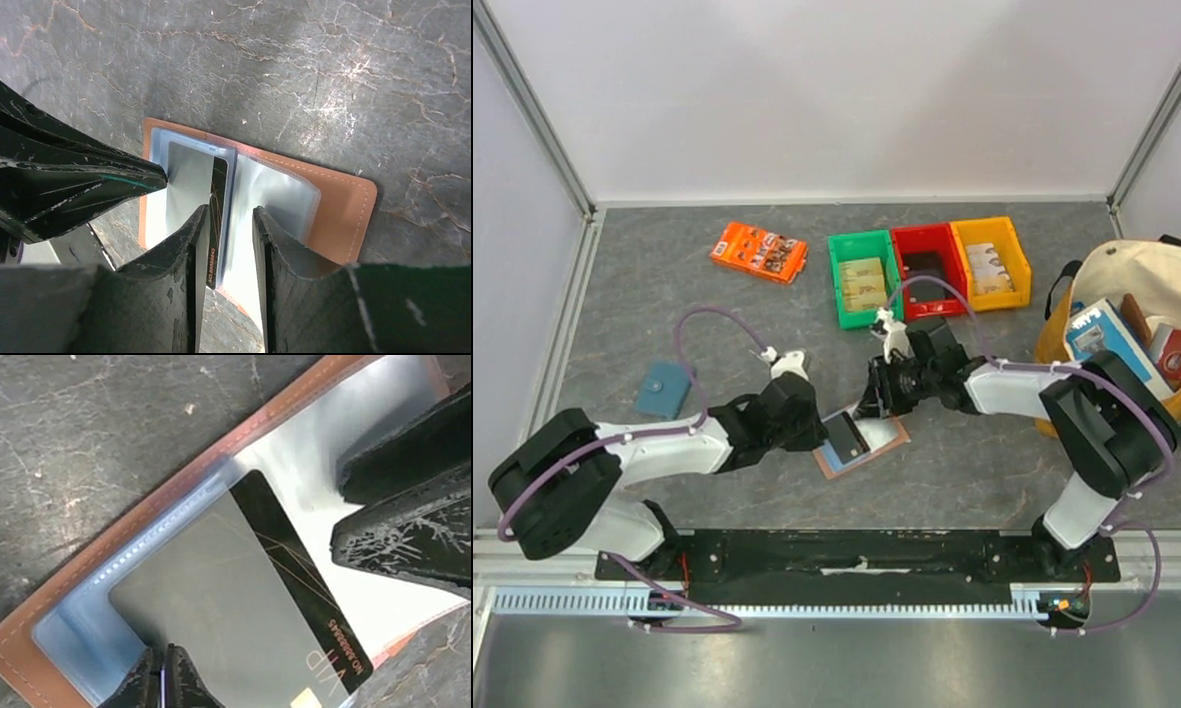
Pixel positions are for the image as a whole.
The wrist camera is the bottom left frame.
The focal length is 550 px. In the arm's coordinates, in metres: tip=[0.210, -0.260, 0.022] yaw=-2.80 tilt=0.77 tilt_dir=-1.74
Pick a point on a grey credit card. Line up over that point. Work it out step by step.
Grey credit card: at (245, 618)
Going straight down, the gripper lands at: (142, 650)
Error right in the image ≈ 0.027 m
Error up in the image ≈ 0.008 m
Image right, in the arm's axes = (cos(yaw), sin(yaw)) = (cos(-2.80), sin(-2.80)) = (-0.942, -0.335)
Image up, in the arm's axes = (-sin(yaw), cos(yaw)) = (0.335, -0.942)
Move = error right * image right + error up * image up = 0.027 * (-0.942, -0.335) + 0.008 * (0.335, -0.942) = (-0.023, -0.017) m
Target = tip + move = (0.210, -0.260) + (-0.023, -0.017) = (0.187, -0.277) m
Length of the move = sqrt((-0.023)^2 + (-0.017)^2) = 0.029 m
Lined up already (within 0.02 m)? 0.029 >= 0.02, so no
